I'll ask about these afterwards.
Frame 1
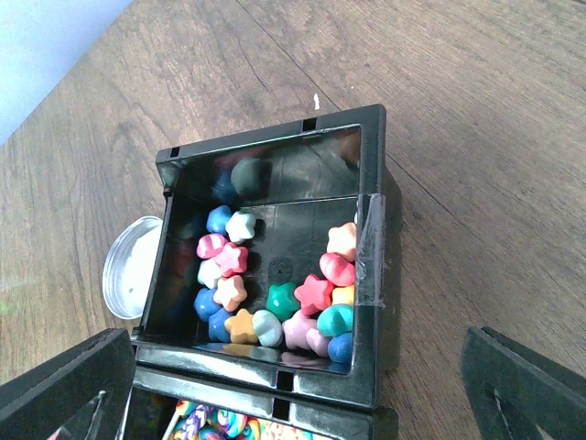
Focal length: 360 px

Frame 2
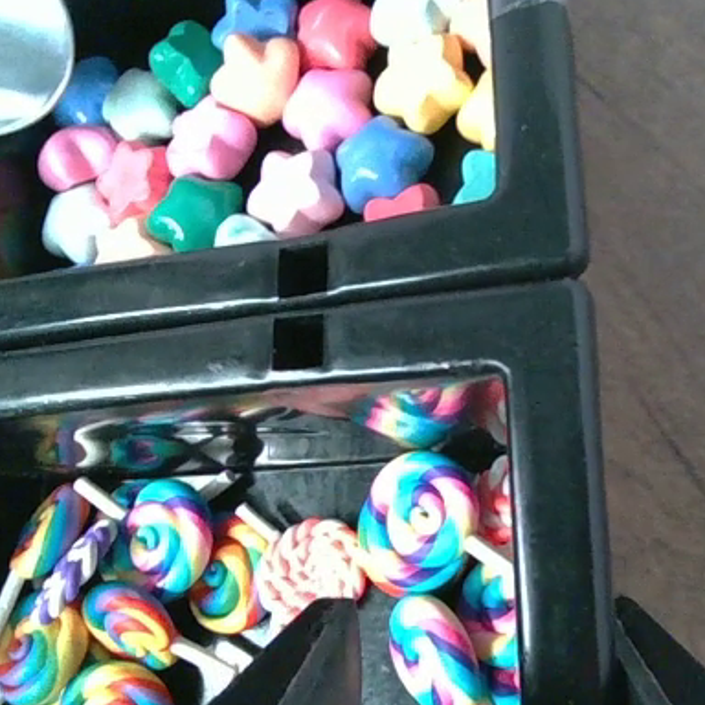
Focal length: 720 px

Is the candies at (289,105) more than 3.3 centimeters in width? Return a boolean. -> false
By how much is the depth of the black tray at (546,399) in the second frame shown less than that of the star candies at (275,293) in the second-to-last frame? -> 14.3 centimeters
